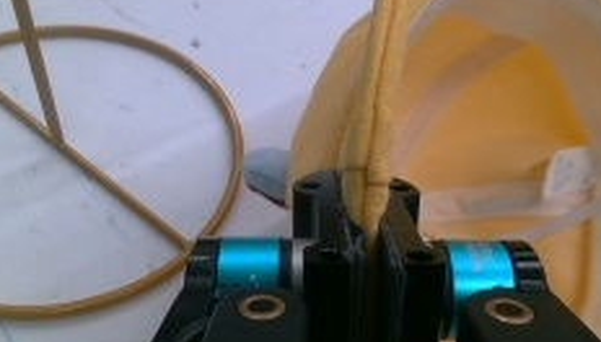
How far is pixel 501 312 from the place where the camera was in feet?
0.234

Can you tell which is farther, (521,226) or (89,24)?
(89,24)

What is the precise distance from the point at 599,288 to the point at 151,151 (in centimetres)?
19.4

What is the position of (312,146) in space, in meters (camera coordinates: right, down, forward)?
(0.003, -0.006, 0.148)

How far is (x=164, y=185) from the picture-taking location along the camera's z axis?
0.244m

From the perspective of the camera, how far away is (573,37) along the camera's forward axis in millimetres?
209

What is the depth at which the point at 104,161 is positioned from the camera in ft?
0.808

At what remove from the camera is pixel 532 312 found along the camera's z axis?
70mm

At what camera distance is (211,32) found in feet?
1.020

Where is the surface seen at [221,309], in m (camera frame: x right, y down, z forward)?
(-0.010, 0.017, 0.070)

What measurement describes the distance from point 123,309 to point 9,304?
4.0cm

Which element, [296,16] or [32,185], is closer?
[32,185]

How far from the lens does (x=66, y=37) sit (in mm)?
289

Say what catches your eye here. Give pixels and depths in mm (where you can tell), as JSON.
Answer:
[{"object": "gold wire ring", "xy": [45, 174]}, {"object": "brim", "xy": [376, 141], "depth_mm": 104}]

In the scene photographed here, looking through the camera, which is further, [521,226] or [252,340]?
[521,226]

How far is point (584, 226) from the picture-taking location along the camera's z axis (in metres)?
0.225

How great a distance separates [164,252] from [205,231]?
18 millimetres
